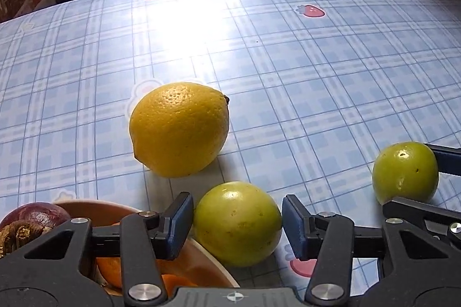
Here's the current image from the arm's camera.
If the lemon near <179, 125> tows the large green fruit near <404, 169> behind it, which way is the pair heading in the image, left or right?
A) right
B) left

B) left

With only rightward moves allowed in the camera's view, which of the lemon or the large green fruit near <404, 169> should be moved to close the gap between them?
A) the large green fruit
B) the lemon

B) the lemon

